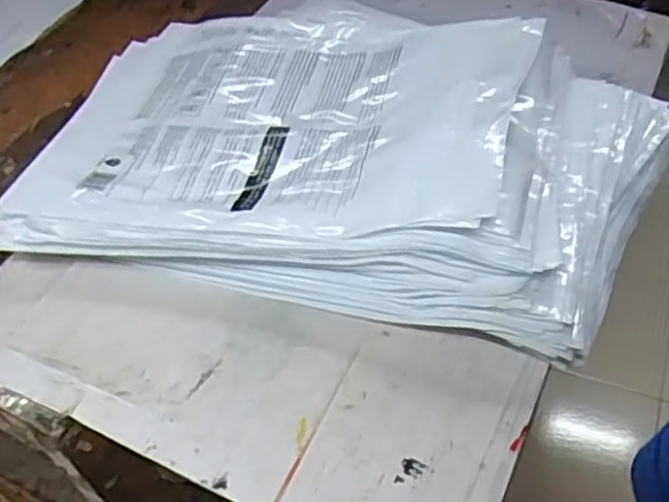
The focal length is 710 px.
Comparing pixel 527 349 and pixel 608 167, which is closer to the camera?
pixel 527 349

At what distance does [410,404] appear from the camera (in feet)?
1.70

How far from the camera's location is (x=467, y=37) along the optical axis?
27.13 inches

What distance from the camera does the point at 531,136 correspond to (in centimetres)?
60.1

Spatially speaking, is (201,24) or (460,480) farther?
(201,24)

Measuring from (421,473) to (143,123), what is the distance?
0.45 metres

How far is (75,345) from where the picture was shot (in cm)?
57.2

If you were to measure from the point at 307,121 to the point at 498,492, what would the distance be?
1.234ft

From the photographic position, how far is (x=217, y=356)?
55.3cm

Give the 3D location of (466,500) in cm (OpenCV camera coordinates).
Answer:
(8.8, 16.6, 47.5)

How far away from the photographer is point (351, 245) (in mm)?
553

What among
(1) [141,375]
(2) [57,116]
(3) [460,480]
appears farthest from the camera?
(2) [57,116]

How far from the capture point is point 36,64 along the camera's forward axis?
2.825 ft

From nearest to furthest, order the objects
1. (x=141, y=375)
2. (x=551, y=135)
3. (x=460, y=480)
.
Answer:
1. (x=460, y=480)
2. (x=141, y=375)
3. (x=551, y=135)

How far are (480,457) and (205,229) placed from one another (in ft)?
0.91

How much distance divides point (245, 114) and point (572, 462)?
94.8 cm

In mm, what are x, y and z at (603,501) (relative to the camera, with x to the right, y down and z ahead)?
(470, 438, 1251)

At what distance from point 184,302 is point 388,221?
0.592 ft

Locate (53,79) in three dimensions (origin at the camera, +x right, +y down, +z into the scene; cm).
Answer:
(-32.8, -20.1, 83.5)

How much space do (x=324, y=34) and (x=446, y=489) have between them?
0.50m

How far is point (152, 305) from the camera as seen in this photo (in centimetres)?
58.9

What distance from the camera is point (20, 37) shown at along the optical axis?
90.1 cm

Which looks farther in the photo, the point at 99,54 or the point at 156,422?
the point at 99,54
